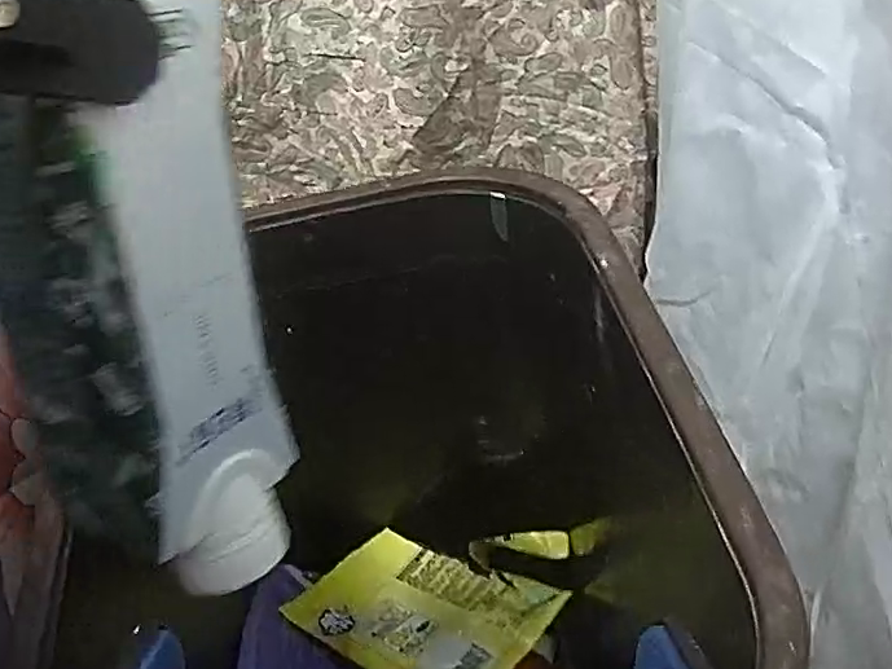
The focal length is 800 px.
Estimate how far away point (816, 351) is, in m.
0.314
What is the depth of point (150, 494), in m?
0.153
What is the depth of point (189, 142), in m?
0.135
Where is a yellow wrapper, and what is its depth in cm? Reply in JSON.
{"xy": [411, 615], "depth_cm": 40.0}
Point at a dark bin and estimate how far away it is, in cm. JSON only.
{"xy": [475, 364], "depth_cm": 39.6}
